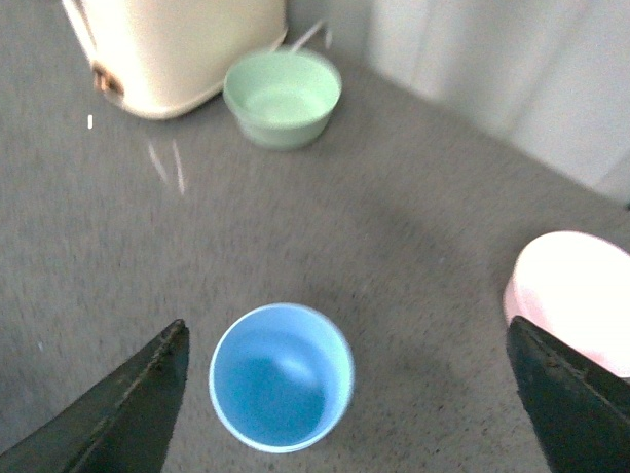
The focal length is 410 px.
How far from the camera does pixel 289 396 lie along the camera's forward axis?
0.326 metres

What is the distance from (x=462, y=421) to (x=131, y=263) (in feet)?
1.096

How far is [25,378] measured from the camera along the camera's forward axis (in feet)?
1.084

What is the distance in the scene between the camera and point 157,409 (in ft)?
0.271

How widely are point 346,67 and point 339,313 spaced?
1.100ft

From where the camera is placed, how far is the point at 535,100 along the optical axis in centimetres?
42.5

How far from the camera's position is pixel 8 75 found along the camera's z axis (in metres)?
0.547

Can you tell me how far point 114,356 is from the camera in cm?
34.6

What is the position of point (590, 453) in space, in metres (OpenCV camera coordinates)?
(0.051, 0.040, 0.075)

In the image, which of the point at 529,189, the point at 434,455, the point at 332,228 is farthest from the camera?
the point at 529,189

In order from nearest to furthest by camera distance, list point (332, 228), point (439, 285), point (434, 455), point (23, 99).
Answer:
1. point (434, 455)
2. point (439, 285)
3. point (332, 228)
4. point (23, 99)

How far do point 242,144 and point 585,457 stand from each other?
47.7 centimetres

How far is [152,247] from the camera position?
417 mm

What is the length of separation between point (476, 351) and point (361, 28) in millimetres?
393

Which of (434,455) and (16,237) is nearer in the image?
(434,455)

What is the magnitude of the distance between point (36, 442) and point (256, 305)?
32.4 cm

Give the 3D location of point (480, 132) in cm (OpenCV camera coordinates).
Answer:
(20.0, -12.6, 49.4)

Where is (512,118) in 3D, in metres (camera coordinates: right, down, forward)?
(0.216, -0.129, 0.447)

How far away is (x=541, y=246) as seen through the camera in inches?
15.25

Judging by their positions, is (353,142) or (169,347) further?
(353,142)

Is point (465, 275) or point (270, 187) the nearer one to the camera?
point (465, 275)

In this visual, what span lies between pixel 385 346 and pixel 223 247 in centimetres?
18.9

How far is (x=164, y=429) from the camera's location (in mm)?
86
